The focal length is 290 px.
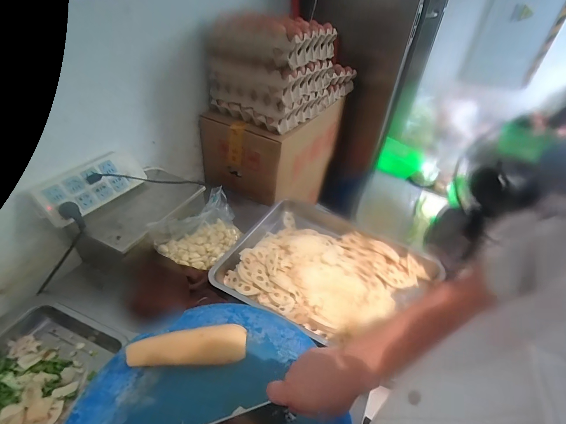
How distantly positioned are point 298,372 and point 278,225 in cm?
54.9

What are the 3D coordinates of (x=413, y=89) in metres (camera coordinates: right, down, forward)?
(1.060, -0.993, 2.369)

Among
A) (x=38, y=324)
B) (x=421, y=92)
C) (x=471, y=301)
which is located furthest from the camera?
(x=421, y=92)

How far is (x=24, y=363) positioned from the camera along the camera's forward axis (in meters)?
0.534

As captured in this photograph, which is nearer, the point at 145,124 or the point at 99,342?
the point at 99,342

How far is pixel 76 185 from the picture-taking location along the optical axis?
65.5 cm

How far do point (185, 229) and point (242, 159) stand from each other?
1.079 ft

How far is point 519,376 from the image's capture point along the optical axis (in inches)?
7.20

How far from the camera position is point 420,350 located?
0.349 metres

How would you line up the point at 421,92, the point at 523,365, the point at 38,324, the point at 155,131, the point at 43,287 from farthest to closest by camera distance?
1. the point at 421,92
2. the point at 155,131
3. the point at 43,287
4. the point at 38,324
5. the point at 523,365

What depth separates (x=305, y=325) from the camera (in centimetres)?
63.0

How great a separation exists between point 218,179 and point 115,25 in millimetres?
519

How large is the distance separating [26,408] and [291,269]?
52.1 centimetres

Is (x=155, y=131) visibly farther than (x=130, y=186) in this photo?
Yes

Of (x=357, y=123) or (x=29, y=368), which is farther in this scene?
(x=357, y=123)

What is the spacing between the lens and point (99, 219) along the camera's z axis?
68.7 cm

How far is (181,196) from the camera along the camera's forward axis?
742 millimetres

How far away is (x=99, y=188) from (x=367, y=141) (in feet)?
5.012

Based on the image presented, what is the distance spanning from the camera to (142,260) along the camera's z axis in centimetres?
66.5

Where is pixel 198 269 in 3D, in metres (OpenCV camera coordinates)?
(-0.204, 0.137, 0.702)

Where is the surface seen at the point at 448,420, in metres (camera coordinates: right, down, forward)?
(0.119, 0.150, 0.210)

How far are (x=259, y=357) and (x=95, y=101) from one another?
689 mm

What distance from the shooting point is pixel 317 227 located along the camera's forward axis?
101.6 centimetres
